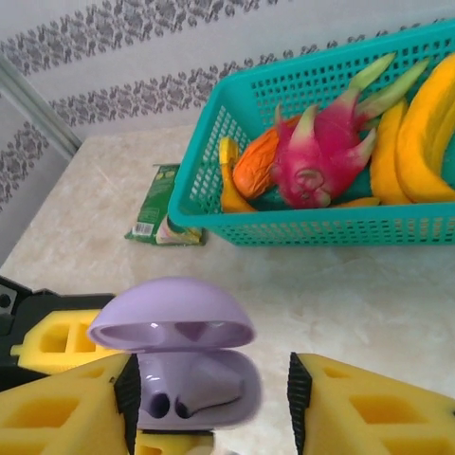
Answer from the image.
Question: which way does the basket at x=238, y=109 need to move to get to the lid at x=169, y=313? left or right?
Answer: left

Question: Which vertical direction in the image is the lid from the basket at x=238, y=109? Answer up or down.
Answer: down

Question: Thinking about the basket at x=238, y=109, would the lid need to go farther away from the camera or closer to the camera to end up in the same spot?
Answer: farther

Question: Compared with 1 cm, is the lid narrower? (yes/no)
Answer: no

